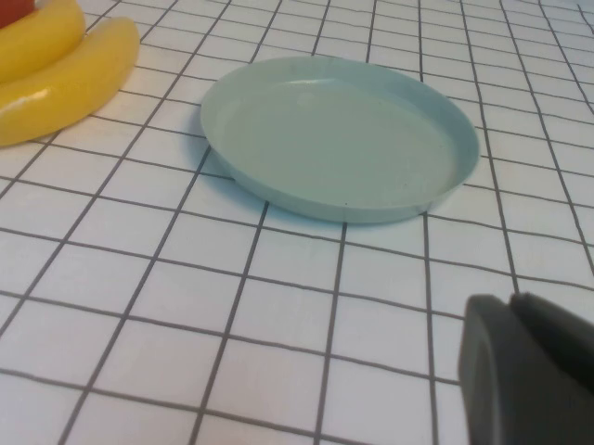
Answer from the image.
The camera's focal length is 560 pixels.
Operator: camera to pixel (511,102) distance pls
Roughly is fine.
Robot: I'd say 48 cm.
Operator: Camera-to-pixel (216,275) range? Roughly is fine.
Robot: Roughly 31 cm from the viewpoint.
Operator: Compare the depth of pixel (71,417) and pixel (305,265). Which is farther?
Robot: The farther one is pixel (305,265).
